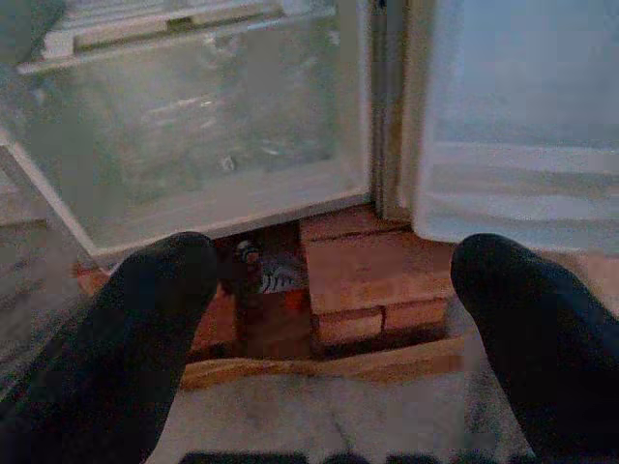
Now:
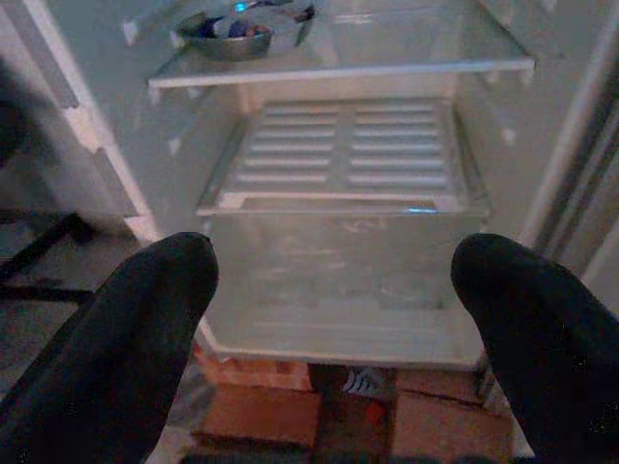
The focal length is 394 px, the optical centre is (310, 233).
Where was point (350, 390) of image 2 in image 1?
[266, 290]
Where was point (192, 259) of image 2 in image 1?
on the gripper
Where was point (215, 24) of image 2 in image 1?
out of view
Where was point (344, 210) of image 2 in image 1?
[189, 30]
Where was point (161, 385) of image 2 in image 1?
on the gripper
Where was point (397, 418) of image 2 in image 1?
[308, 263]
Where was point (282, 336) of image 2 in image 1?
[170, 222]
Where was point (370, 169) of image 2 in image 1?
out of view
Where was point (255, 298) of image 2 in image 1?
[132, 195]
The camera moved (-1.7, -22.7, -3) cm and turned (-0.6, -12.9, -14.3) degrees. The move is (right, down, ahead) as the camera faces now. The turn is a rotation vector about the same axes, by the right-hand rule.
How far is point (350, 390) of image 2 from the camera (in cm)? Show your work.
Same point in image 1: (266, 290)
Lens distortion: small
With the camera's turn undone = (266, 290) rotated by (0.6, 12.9, 14.3) degrees = (342, 284)
Shift in y = 284 - 390 = -106 px
Pixels from centre = 284 - 233 = 51 px
Depth = (focal length · move down - pixels from centre · move ahead) / shift = (394 · (-22.7) - 51 · (-3)) / (-106) = (-8943.8 - (-153)) / (-106) = -8790.8 / (-106) = 82.9 cm
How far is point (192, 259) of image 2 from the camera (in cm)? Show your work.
Same point in image 1: it moves with the camera, so can't triangulate
Estimated depth ≈ 8.8 cm
